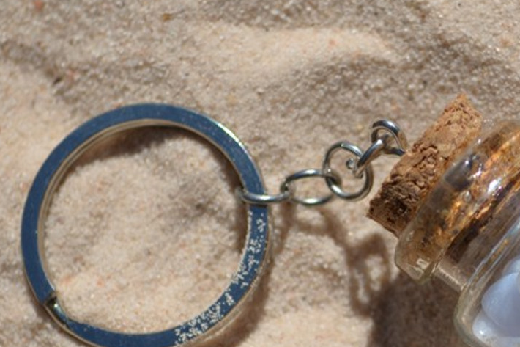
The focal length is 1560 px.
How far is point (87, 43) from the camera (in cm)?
17.2
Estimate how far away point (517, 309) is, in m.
0.150
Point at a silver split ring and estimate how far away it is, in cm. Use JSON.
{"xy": [96, 137], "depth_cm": 16.9}
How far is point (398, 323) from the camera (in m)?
0.168
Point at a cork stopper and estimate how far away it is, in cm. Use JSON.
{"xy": [425, 164], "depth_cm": 15.2}
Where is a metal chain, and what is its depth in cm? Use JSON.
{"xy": [332, 177], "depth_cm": 16.3}
